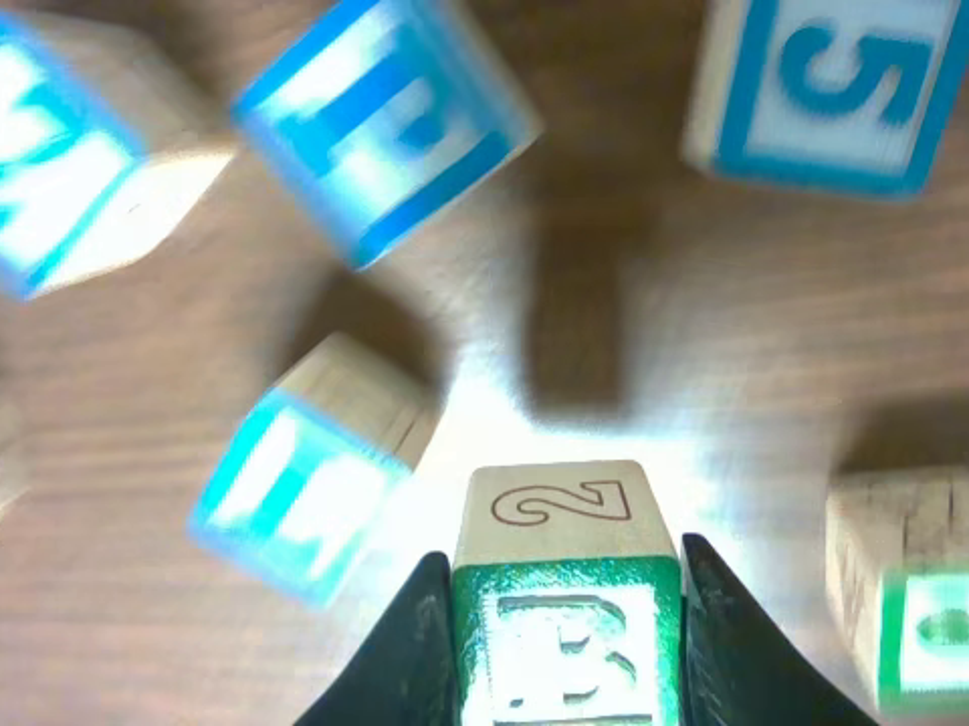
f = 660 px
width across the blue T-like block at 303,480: 28 mm.
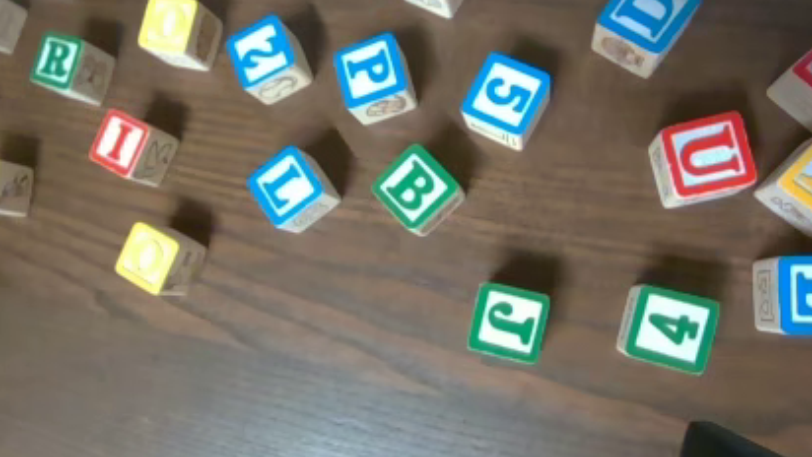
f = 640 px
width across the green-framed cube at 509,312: 30 mm.
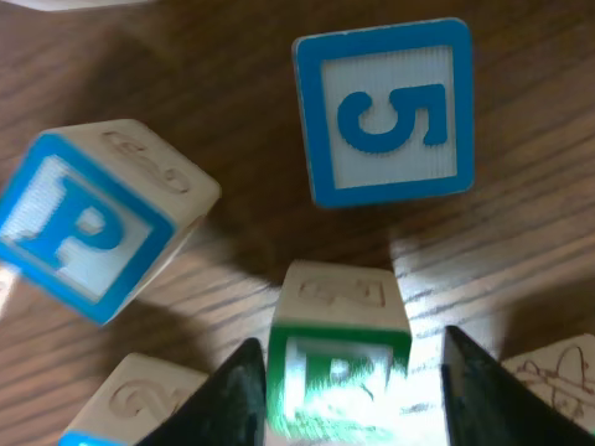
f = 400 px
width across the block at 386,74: 30 mm.
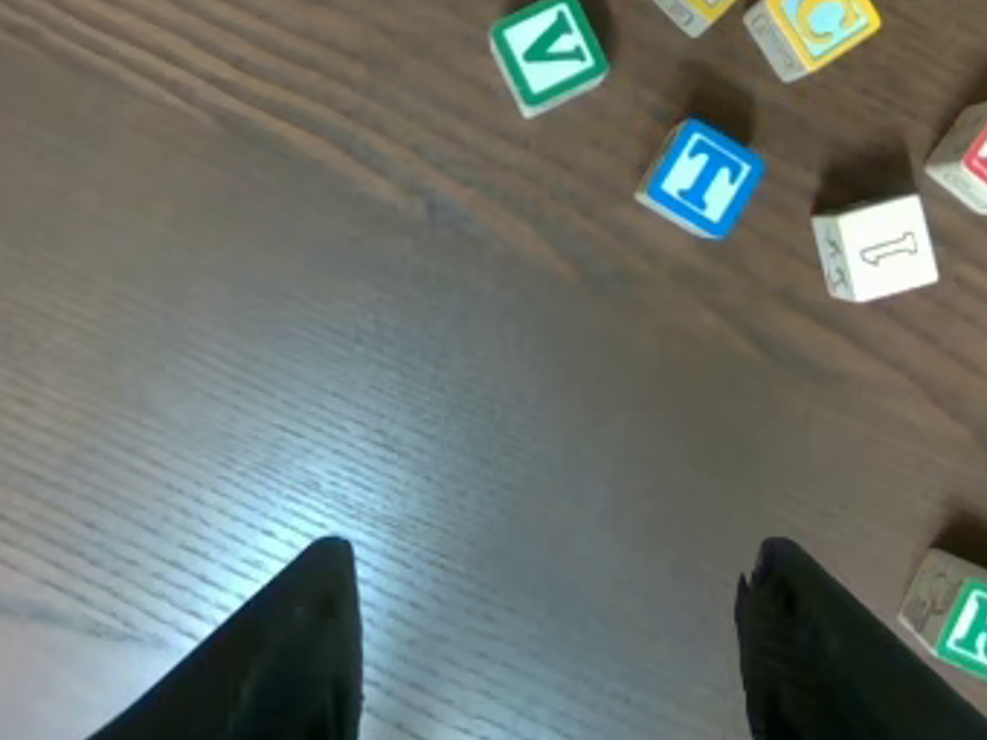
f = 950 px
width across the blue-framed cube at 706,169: 32 mm.
